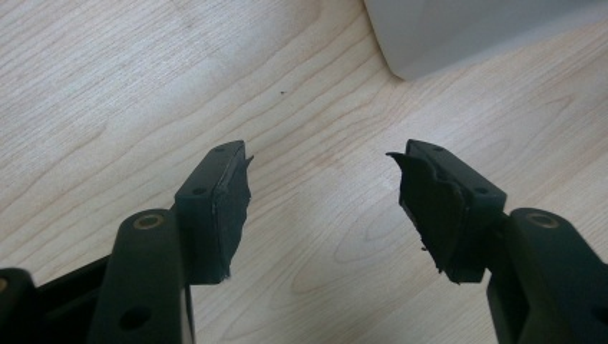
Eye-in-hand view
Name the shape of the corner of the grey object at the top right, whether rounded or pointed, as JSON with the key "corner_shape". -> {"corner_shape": "rounded"}
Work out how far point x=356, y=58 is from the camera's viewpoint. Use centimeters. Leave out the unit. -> 17.3
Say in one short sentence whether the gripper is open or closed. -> The gripper is open.
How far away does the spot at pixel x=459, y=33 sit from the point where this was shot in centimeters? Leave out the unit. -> 10.7
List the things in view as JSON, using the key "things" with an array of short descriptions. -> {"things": ["black gripper fingers", "light wood-grain surface", "smooth grey object at the top right"]}
